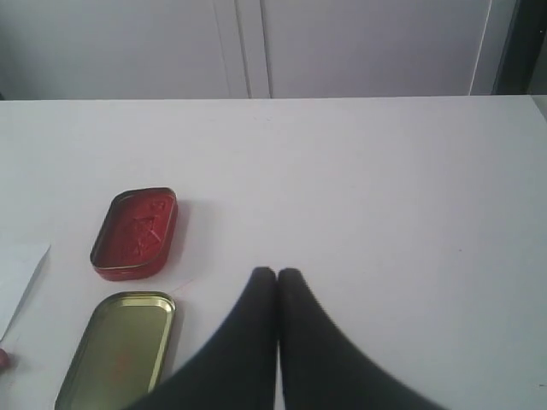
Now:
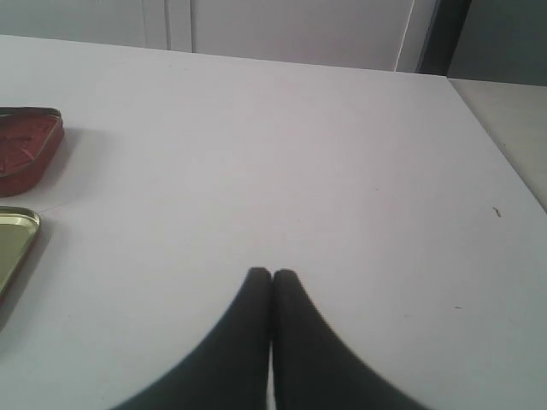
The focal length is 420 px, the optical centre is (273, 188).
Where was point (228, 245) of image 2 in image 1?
hidden
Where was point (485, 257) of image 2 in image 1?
out of view
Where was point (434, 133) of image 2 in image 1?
[511, 185]
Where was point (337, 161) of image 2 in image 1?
[414, 224]
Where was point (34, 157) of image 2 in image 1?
[161, 239]
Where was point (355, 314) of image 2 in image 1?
[436, 394]
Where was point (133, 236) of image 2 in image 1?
hidden
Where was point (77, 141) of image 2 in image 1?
[189, 214]
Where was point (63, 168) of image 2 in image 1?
[182, 245]
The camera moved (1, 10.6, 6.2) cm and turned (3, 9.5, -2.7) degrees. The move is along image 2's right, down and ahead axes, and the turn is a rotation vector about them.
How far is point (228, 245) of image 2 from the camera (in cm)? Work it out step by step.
In image 1: hidden, so can't triangulate
Estimated depth ≈ 34.3 cm
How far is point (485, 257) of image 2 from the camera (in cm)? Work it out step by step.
In image 1: out of view, so can't triangulate
Estimated depth ≈ 35.4 cm
